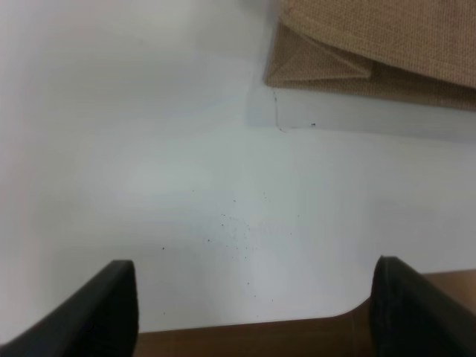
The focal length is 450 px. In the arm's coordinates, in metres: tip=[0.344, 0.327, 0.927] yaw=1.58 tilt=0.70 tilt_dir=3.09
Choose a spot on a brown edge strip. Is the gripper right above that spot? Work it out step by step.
Brown edge strip: pixel (245, 338)
Where the gripper would land: (233, 309)
Error right in the image ≈ 0.009 m
Error up in the image ≈ -0.019 m
Image right, in the arm's axes = (cos(yaw), sin(yaw)) = (cos(1.58), sin(1.58)) = (-0.009, 1.000)
Image up, in the arm's axes = (-sin(yaw), cos(yaw)) = (-1.000, -0.009)
Move = error right · image right + error up · image up = 0.009 · (-0.009, 1.000) + (-0.019) · (-1.000, -0.009) = (0.019, 0.009) m
Target = tip + move = (0.344, 0.327) + (0.019, 0.009) = (0.363, 0.336) m
Distance to move = √(0.019² + 0.009²) = 0.021 m
Lined up (within 0.02 m)? 0.021 ≥ 0.02, so no
